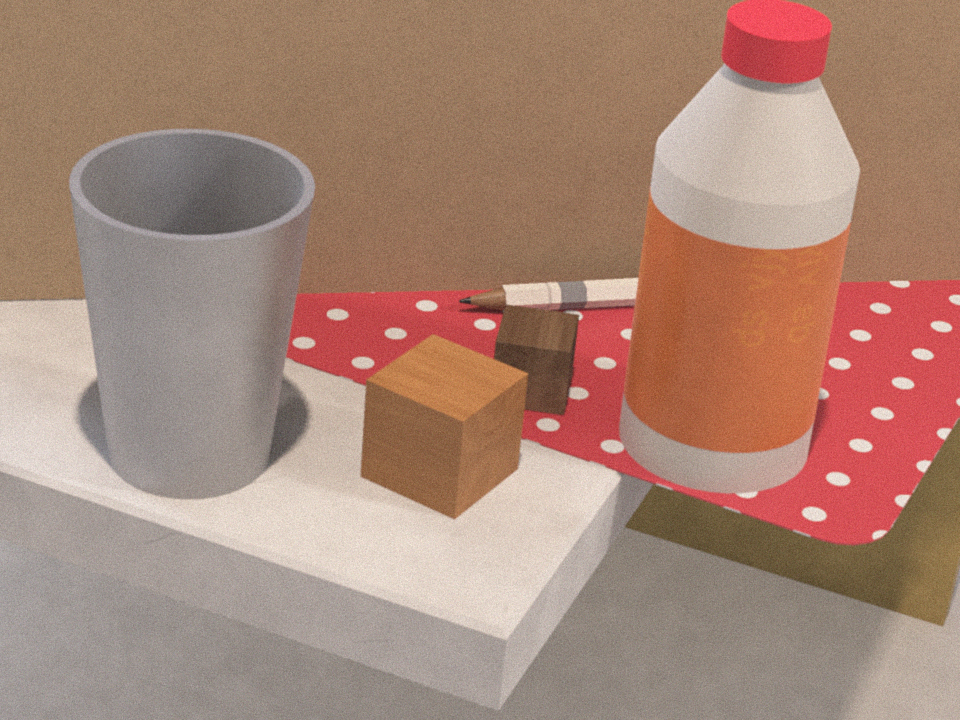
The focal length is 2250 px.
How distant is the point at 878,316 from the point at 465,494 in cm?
19.9

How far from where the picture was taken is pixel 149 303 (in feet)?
2.056

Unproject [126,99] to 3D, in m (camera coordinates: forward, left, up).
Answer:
(0.728, 0.114, 0.084)

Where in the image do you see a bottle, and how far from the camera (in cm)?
[741, 262], 65.2 cm

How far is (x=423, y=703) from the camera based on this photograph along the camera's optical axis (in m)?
1.672

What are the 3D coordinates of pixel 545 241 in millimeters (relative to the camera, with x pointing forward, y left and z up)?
(784, -23, 41)

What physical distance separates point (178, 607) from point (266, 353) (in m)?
1.127

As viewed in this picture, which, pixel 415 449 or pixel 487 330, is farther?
pixel 487 330

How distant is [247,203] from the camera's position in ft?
2.213

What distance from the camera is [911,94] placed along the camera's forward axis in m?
0.779

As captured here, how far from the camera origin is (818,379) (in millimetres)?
691

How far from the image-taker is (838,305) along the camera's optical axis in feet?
2.626

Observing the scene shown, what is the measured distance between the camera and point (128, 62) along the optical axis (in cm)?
72.2

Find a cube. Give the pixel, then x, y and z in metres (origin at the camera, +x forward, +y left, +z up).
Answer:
(539, 353), at (0.713, -0.019, 0.002)

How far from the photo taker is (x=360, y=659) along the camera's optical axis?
0.653 metres

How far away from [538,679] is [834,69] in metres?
1.001

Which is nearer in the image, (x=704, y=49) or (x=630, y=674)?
(x=704, y=49)

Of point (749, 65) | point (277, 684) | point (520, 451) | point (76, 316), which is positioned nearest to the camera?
point (749, 65)

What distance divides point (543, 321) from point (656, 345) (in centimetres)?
5.7
